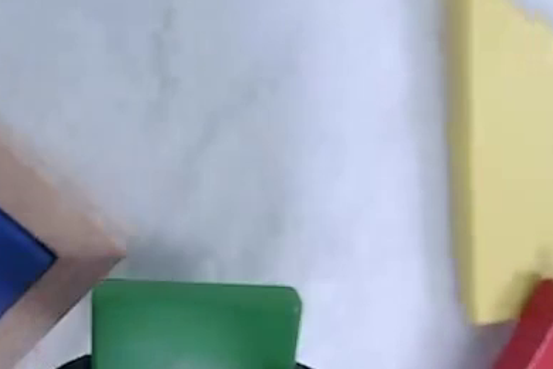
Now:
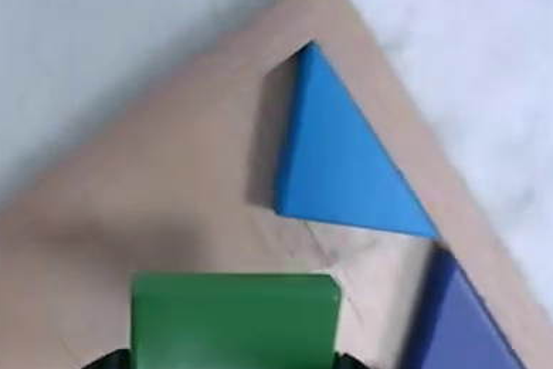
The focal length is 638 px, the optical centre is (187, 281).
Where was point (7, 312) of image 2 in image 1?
out of view
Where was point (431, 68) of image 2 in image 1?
out of view
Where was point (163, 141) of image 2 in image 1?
out of view
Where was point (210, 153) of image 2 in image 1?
out of view
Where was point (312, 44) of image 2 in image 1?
out of view
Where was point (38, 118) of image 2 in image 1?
out of view
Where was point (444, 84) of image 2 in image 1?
out of view
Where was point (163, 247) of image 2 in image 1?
out of view
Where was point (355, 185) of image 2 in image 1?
out of view
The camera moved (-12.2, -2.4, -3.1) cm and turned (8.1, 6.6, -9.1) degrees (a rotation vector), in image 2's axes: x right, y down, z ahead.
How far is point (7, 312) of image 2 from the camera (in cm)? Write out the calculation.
Match in image 1: out of view, so can't triangulate
Depth by eye ≈ 14.1 cm
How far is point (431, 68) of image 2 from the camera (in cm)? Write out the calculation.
Match in image 1: out of view, so can't triangulate
Depth by eye ≈ 13.1 cm
